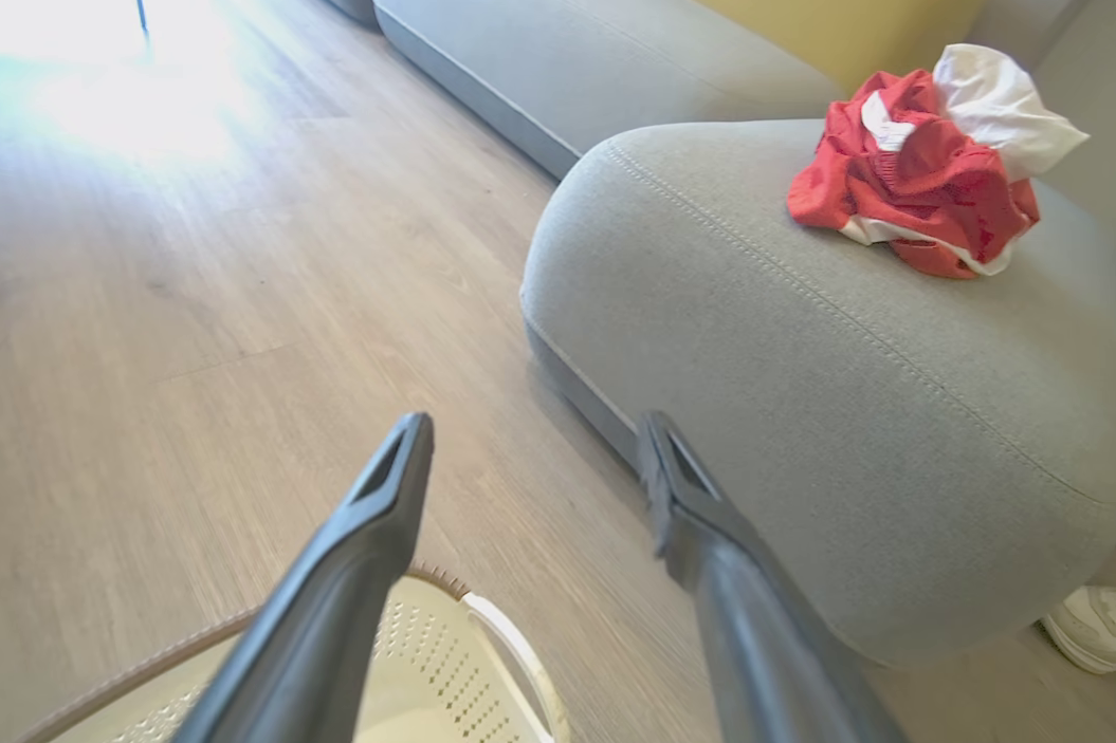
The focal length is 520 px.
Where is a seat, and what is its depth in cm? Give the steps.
Position in the image: (829, 368)
Endpoints: (614, 137), (1113, 548)
Apparent size = sqrt((1113 - 614)^2 + (548 - 137)^2) = 646 px
Real size: about 51.5 cm
Depth = focal length * real size / apparent size = 520 * 51.5 / 646 = 41.5 cm
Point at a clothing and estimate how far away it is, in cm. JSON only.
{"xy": [920, 177], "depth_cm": 38.6}
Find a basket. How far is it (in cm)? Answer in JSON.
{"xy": [438, 673], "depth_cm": 40.8}
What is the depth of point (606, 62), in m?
0.898
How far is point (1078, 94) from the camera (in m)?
1.204
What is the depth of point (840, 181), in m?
0.412
